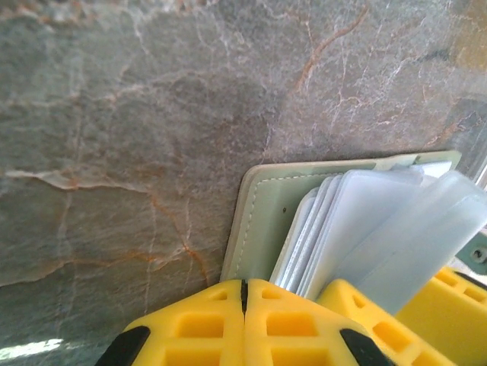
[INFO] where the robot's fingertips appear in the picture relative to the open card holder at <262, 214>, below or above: below
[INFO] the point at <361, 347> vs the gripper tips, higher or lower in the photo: lower
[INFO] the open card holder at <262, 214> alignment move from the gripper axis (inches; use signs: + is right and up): 0.2, 1.0
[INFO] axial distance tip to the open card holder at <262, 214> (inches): 0.2
